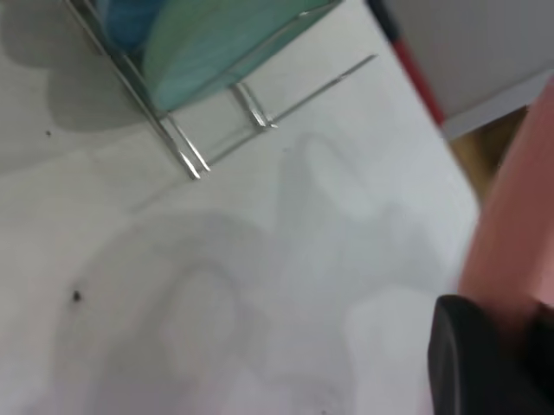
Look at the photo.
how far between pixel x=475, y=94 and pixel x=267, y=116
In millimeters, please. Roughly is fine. 1259 mm
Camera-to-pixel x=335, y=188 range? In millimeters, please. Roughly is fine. 416 mm
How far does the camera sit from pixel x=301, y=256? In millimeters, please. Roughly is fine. 353 mm
